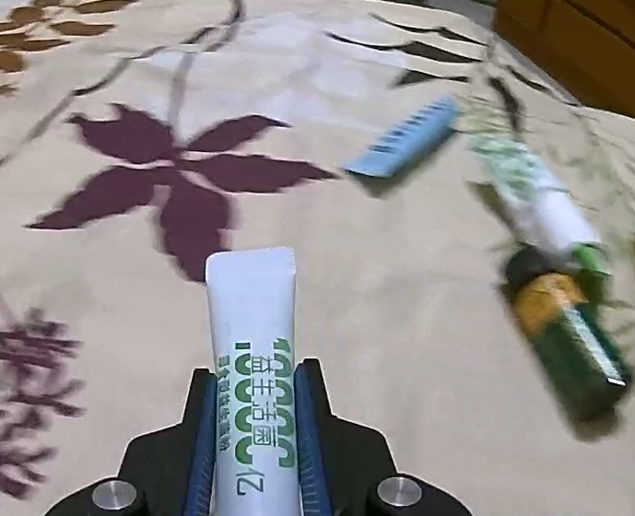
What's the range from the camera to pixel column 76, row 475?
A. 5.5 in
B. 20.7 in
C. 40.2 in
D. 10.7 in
A
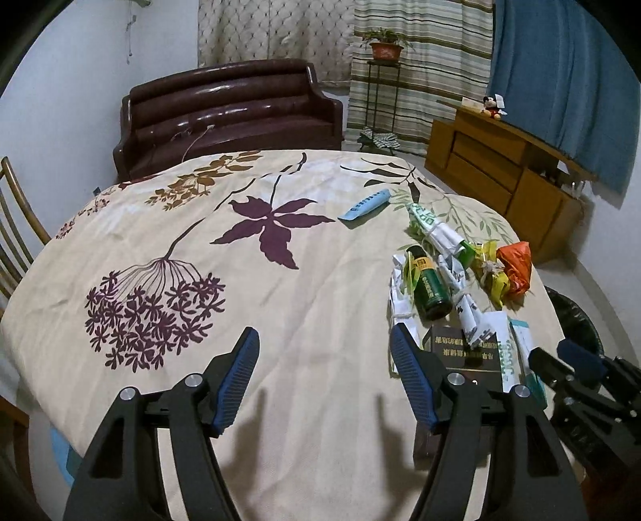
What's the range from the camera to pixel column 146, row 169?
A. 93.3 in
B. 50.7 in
B
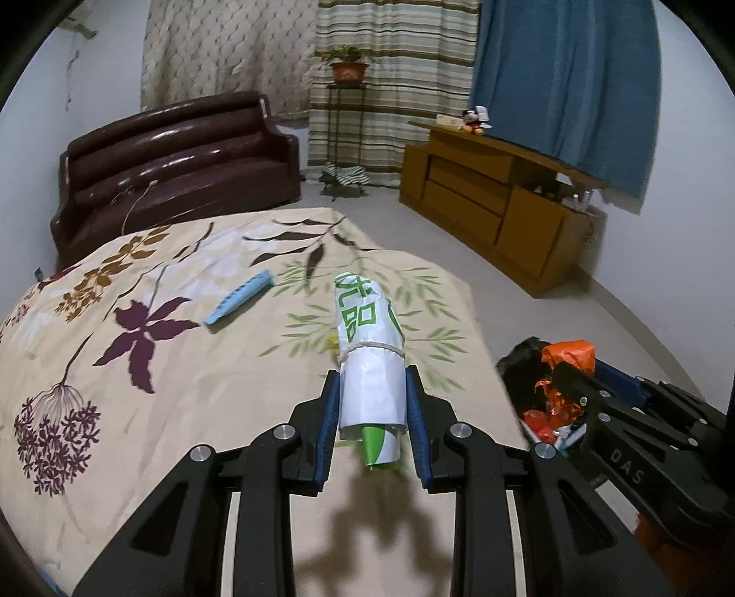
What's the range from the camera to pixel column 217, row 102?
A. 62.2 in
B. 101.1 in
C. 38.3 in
A
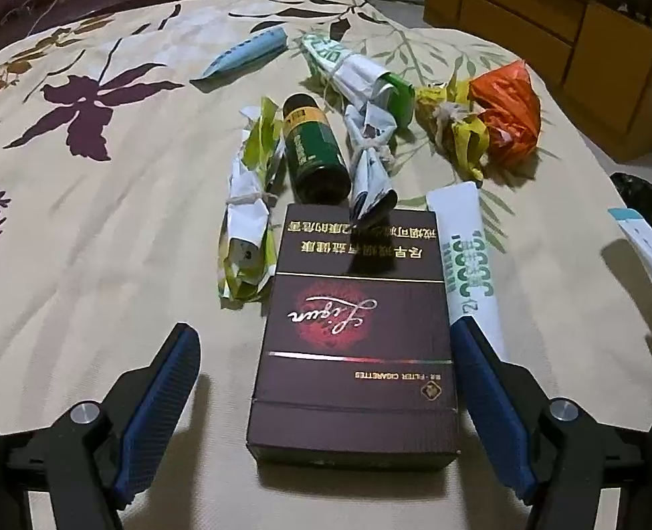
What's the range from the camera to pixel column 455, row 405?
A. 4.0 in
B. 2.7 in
A
